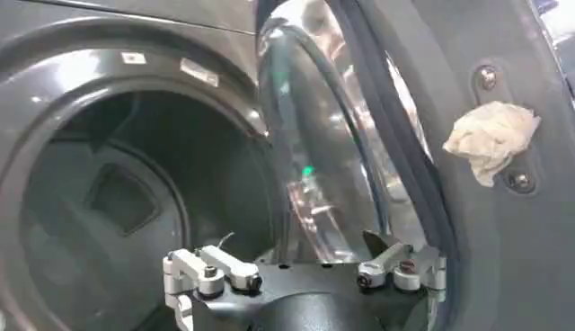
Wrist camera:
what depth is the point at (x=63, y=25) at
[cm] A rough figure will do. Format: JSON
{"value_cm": 44}

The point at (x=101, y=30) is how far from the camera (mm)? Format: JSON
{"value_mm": 488}

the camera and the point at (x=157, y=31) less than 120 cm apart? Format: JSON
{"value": true}

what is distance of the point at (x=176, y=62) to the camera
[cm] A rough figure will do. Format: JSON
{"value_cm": 59}

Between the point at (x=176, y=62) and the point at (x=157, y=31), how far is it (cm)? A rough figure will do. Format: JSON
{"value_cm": 6}

